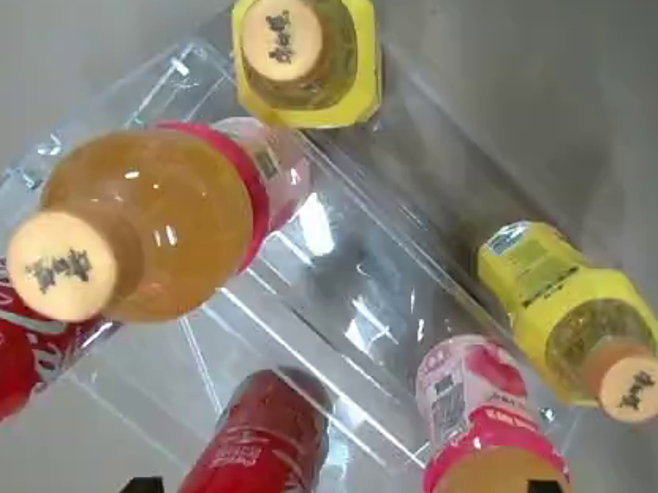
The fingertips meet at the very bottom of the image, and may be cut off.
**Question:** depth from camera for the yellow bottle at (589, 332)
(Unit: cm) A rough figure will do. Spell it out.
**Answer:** Twenty-seven centimetres.

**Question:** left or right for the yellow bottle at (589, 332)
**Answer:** Right.

